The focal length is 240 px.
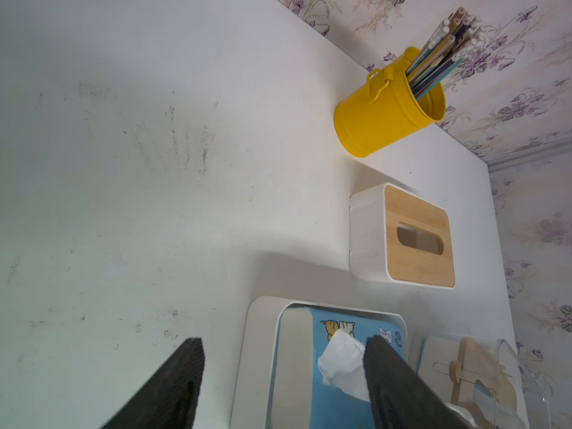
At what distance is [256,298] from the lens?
25.0 centimetres

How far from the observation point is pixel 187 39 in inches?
10.23

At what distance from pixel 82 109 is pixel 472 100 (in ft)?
2.38

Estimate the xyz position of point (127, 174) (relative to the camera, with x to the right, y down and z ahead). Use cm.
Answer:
(-13.7, -3.2, 20.7)

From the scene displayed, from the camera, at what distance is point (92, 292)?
0.594 feet

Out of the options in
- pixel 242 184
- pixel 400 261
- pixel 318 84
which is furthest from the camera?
pixel 318 84

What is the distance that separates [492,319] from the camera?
55.7 cm

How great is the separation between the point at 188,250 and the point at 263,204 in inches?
3.60

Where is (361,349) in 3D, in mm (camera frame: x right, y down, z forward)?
(64, 106, 203)

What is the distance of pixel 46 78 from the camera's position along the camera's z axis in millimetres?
188

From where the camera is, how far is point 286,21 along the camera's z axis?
1.154 feet

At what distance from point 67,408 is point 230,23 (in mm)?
376

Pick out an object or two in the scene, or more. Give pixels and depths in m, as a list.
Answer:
- bucket (381, 114): 0.307 m

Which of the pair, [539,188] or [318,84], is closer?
[318,84]

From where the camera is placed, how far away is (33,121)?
0.18 m

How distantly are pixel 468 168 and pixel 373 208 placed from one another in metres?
0.51

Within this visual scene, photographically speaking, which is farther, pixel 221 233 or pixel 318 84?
pixel 318 84

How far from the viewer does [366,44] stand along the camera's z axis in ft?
1.44
